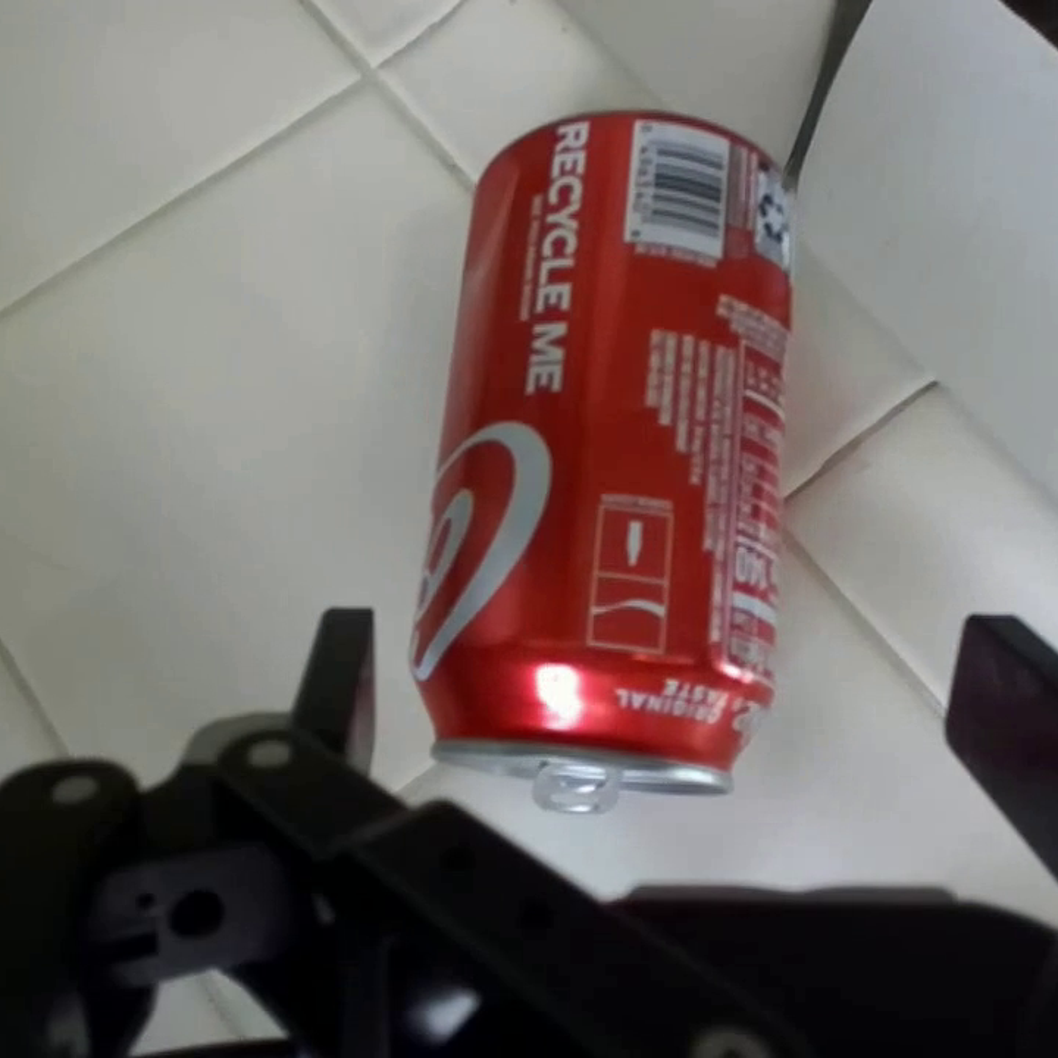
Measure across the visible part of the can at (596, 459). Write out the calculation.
True span ≈ 6.2 cm
Edge pixels: (438, 448), (779, 473)
Apparent span = √((779 − 438)² + (473 − 448)²) = 342 px
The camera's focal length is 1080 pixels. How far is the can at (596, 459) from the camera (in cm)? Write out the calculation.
Distance from the camera = focal length × true span / apparent span = 1080 × 6.2 / 342 = 19.6 cm
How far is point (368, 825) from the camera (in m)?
0.098
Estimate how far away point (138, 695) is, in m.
0.242
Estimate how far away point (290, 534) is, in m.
0.250
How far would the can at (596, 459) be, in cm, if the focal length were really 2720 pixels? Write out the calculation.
Distance from the camera = focal length × true span / apparent span = 2720 × 6.2 / 342 = 49.3 cm
